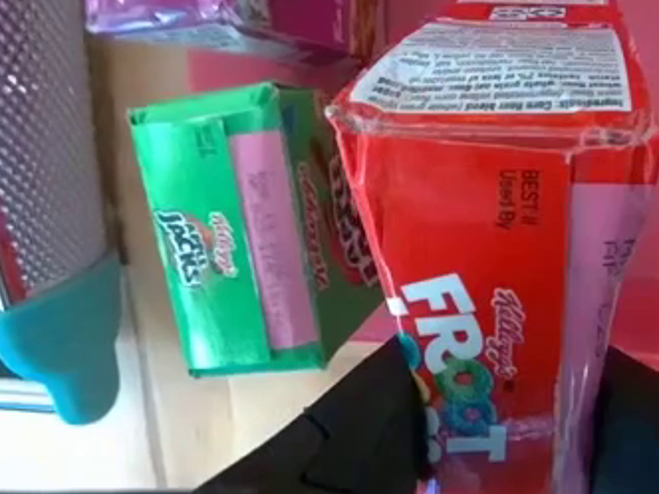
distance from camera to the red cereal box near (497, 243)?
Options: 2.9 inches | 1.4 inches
2.9 inches
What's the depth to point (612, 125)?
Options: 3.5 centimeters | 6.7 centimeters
6.7 centimeters
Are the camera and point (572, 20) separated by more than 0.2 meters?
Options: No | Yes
No
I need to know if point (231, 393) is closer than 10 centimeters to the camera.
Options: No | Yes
No
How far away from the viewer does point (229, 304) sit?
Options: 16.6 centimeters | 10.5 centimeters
16.6 centimeters
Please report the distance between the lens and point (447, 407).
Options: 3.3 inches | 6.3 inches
3.3 inches
